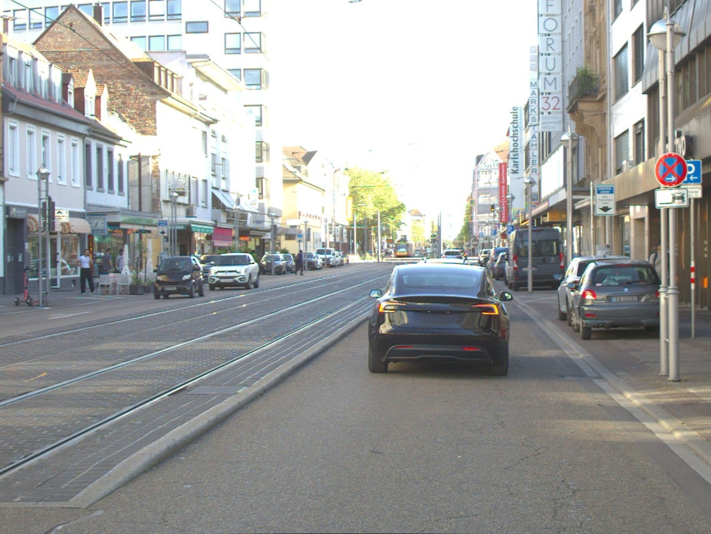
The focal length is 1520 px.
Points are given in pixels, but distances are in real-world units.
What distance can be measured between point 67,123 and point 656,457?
53598mm

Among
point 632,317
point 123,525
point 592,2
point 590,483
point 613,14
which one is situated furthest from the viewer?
point 592,2

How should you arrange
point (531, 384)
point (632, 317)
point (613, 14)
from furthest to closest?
point (613, 14)
point (632, 317)
point (531, 384)

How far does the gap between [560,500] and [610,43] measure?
5619 cm

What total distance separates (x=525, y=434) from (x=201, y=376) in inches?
252

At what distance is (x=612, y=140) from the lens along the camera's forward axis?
6442 centimetres

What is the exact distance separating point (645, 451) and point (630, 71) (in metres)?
49.0

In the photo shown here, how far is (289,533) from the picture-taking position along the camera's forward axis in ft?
27.8

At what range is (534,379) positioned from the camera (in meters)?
20.1

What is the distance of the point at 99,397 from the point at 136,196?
6197 centimetres

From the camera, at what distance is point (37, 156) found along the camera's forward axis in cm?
5994

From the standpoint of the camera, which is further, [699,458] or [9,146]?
[9,146]

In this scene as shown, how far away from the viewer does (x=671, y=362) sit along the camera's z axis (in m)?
22.4

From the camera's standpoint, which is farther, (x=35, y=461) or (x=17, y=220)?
(x=17, y=220)

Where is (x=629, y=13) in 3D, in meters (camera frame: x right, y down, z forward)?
(10.80, -9.92, 60.05)

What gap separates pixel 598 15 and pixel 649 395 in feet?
183

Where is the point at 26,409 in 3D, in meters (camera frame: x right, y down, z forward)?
(-3.28, 1.41, 15.15)

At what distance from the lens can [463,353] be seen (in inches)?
737

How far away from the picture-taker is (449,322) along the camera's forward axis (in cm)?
1884

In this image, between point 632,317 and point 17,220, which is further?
point 17,220

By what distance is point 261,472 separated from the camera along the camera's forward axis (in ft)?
35.9

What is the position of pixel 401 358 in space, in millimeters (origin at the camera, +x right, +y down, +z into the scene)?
(566, 1122, 18964)

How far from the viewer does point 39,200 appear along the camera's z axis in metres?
60.0
